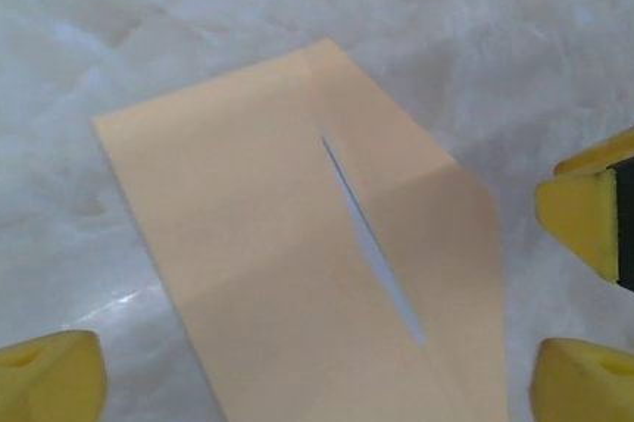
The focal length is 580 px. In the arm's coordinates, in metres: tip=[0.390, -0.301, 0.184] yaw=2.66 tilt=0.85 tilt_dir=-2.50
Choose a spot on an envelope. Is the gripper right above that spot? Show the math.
Envelope: at (266, 283)
Spot straight below the gripper: (133, 339)
Offset right in the picture ≈ 0.057 m
Offset up in the picture ≈ 0.025 m
Picture right, in the arm's axes = (cos(yaw), sin(yaw)) = (cos(2.66), sin(2.66)) = (-0.886, 0.463)
Picture up, in the arm's axes = (-sin(yaw), cos(yaw)) = (-0.463, -0.886)
Move = offset right × picture right + offset up × picture up = 0.057 × (-0.886, 0.463) + 0.025 × (-0.463, -0.886) = (-0.062, 0.004) m
Goal = tip + move = (0.390, -0.301) + (-0.062, 0.004) = (0.328, -0.297) m
Length of the move = √((-0.062)² + 0.004²) = 0.062 m
Lined up (within 0.02 m)? 0.062 ≥ 0.02, so no
